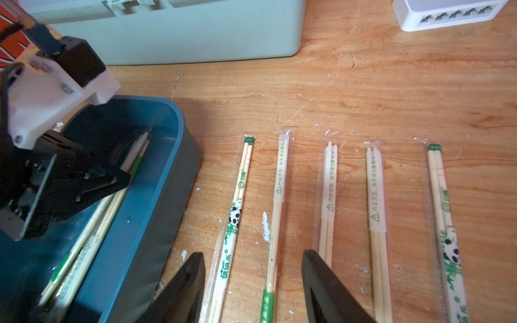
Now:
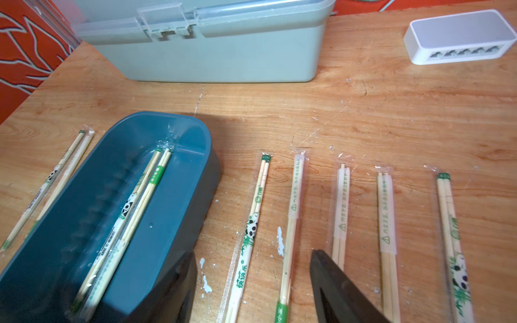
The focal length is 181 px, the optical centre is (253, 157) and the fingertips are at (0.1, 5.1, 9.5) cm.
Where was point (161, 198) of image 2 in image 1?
[138, 190]
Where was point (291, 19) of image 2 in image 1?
out of view
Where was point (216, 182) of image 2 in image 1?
[195, 169]
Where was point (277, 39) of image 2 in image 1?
[254, 6]
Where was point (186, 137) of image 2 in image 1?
[161, 123]
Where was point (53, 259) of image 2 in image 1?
[23, 263]
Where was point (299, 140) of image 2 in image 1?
[284, 119]
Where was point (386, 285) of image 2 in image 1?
[376, 264]
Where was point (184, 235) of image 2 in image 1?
[160, 227]
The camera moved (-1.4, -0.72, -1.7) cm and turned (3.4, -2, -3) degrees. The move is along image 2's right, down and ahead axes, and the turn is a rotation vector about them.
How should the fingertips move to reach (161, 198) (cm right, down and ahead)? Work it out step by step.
Match in image 1: (138, 190)
Lens distortion: small
With the camera's turn undone = (138, 190) rotated by (-3.4, 2, 3) degrees = (144, 195)
Parallax in x = 144 - 161 = -17 px
Pixels from centre = 144 - 253 = -109 px
Depth = (focal length · move right - pixels from centre · move ahead) / parallax = (181 · (-1.4) - (-109) · (-1.7)) / (-17) = (-253.4 - 185.3) / (-17) = -438.7 / (-17) = 25.8 cm
Right of the camera ≈ -13.1 cm
Down from the camera ≈ 5.5 cm
Offset = (right, down, depth) - fingertips = (-13.1, 5.5, 25.8) - (0.1, 5.1, 9.5) = (-13.2, 0.4, 16.3) cm
Between the fingers? no
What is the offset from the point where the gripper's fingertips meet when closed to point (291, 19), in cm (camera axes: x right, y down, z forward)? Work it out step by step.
Match in image 1: out of view, so can't triangulate
Depth by eye ≈ 20.8 cm
Right of the camera ≈ 4.4 cm
Down from the camera ≈ -14.8 cm
Offset = (right, down, depth) - fingertips = (4.4, -14.8, 20.8) - (0.1, 5.1, 9.5) = (4.3, -19.9, 11.3) cm
Between the fingers? no
